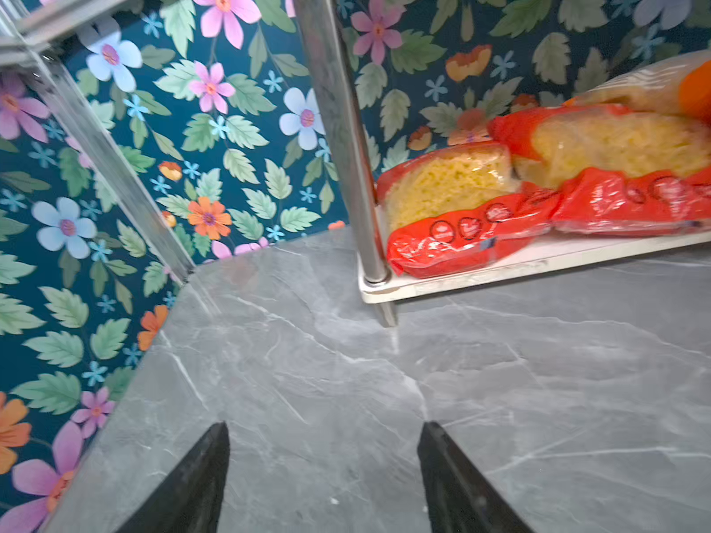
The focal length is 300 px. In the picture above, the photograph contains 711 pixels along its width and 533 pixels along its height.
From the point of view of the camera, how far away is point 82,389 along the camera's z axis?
1.278ft

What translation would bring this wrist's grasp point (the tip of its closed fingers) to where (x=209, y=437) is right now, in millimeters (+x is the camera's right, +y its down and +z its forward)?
(-29, -9, -17)

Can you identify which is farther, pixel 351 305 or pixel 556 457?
pixel 351 305

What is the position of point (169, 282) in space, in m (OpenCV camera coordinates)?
(-0.399, 0.032, 0.599)

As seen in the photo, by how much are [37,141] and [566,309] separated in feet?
2.333

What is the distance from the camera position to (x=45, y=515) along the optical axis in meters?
0.318

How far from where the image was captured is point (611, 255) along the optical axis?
283 mm

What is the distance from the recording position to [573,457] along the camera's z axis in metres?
0.227

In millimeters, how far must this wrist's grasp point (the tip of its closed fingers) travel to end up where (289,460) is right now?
211

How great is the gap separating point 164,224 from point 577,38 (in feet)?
2.429

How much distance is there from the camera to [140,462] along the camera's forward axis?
0.964 feet

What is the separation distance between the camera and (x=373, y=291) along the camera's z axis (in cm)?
30.7

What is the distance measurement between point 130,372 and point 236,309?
0.223 meters

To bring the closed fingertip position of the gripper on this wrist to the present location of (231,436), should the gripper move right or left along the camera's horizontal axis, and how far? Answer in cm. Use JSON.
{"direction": "left", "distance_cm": 11.8}

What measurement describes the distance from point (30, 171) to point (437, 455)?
593 mm

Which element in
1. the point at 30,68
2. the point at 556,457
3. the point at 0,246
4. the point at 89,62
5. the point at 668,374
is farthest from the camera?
the point at 89,62

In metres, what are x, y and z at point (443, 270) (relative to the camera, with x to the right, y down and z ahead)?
(0.078, 0.004, 0.279)

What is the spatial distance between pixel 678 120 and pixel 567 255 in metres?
0.163

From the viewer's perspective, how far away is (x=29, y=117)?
388 millimetres

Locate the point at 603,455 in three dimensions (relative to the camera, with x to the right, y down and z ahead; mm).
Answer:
(171, 123, 225)

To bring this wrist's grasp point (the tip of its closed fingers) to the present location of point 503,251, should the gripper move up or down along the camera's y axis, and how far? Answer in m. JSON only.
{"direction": "up", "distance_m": 0.064}

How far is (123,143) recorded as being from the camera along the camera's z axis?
0.486 m

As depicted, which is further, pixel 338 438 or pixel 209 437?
pixel 338 438

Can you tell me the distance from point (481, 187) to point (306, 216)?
347 millimetres

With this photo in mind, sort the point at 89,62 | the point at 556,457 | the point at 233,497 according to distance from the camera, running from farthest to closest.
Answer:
the point at 89,62, the point at 556,457, the point at 233,497

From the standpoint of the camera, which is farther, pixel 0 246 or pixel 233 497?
pixel 0 246

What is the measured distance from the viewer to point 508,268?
0.290m
